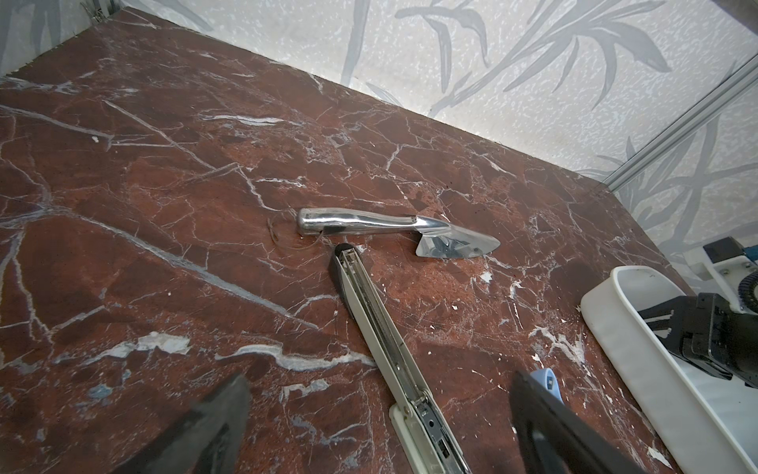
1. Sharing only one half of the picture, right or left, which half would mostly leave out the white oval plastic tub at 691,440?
left
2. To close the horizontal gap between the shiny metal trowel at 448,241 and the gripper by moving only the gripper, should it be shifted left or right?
right
